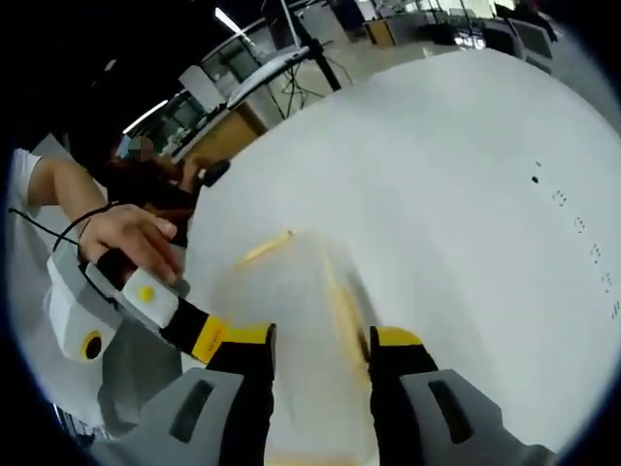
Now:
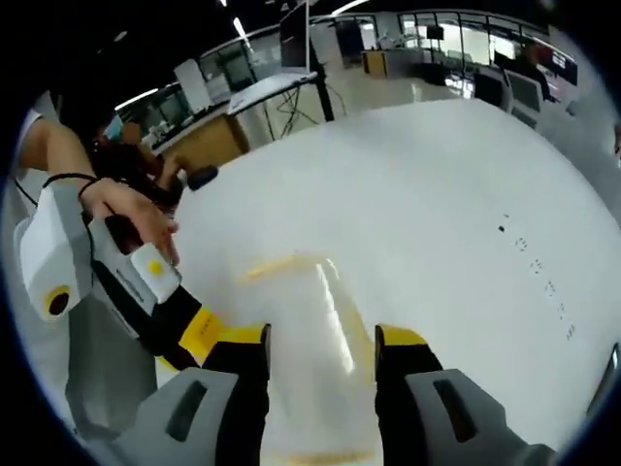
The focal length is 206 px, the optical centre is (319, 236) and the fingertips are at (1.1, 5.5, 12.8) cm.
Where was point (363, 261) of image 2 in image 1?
[369, 229]
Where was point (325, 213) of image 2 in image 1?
[329, 185]
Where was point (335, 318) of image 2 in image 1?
[338, 299]
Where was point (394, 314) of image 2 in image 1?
[406, 286]
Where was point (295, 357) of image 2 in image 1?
[299, 345]
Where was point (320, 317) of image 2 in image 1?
[323, 299]
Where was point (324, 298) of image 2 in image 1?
[327, 276]
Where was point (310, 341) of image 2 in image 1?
[315, 327]
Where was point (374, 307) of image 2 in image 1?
[381, 282]
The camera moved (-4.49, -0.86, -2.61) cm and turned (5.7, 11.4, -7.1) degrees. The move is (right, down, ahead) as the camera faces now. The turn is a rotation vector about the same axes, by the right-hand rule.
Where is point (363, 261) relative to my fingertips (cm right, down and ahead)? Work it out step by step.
Match in image 1: (369, 229)
Lens distortion: small
Without the rotation = (369, 229) rotated by (-5.7, -11.4, 7.1) degrees = (326, 253)
Disparity in x = 326 - 363 = -37 px
Pixels from centre = 326 - 319 = 7 px
Depth = (focal length * move right - pixels from centre * move ahead) / disparity = (206 * (-4.49) - 7 * (-2.61)) / (-37) = (-924.94 - (-18.27)) / (-37) = -906.67 / (-37) = 24.5 cm
Right of the camera: about 5.4 cm
Down from the camera: about 3.1 cm
From the fingertips = (right, down, depth) - fingertips = (5.4, 3.1, 24.5) - (1.1, 5.5, 12.8) = (4.3, -2.4, 11.7) cm
Is that point where the fingertips would close? no
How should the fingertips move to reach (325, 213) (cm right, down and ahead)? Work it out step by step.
Match in image 1: (329, 185)
Lens distortion: small
Without the rotation = (329, 185) rotated by (-5.7, -11.4, 7.1) degrees = (293, 205)
Disparity in x = 293 - 325 = -32 px
Pixels from centre = 293 - 319 = -26 px
Depth = (focal length * move right - pixels from centre * move ahead) / disparity = (206 * (-4.49) - (-26) * (-2.61)) / (-32) = (-924.94 - 67.86) / (-32) = -992.8 / (-32) = 31.0 cm
Right of the camera = (x - centre x) * depth / focal length = (325 - 319) * 31.0 / 206 = 0.9 cm
Down from the camera = (y - centre y) * depth / focal length = (213 - 236) * 31.0 / 206 = -3.5 cm
From the fingertips = (right, down, depth) - fingertips = (0.9, -3.5, 31.0) - (1.1, 5.5, 12.8) = (-0.2, -9.0, 18.2) cm
Is that point where the fingertips would close? no
